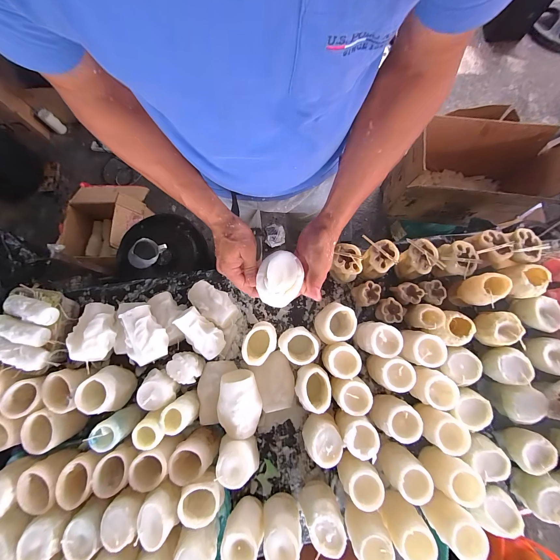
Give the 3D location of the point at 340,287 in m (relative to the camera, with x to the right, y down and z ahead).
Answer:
(0.142, 0.018, 0.603)

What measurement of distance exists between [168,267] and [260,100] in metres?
0.868

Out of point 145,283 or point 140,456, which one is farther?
point 145,283

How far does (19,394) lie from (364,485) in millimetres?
659

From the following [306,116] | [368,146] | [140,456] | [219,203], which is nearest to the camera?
[306,116]

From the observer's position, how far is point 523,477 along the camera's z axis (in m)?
0.504

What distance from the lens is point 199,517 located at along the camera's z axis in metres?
0.449

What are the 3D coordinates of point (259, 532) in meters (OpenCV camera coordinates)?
(-0.036, 0.429, 0.440)

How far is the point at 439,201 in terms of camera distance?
878 millimetres

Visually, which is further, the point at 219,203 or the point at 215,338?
the point at 215,338

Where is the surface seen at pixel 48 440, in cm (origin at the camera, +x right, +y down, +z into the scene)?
(-42.4, 29.4, 47.3)

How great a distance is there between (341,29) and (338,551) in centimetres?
65.3

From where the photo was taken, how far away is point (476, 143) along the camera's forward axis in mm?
860

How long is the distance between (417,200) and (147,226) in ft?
3.314

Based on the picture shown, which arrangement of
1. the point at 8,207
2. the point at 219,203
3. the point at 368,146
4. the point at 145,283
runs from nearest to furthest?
1. the point at 368,146
2. the point at 219,203
3. the point at 145,283
4. the point at 8,207

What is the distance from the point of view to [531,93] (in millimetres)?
1335

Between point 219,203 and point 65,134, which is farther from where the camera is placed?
point 65,134

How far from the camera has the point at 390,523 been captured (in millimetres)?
451

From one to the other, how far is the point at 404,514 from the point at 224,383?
387mm

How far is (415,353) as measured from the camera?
1.574ft

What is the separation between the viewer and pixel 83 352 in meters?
0.472

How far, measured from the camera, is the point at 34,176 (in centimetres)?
133.5

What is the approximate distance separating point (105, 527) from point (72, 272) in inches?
44.05
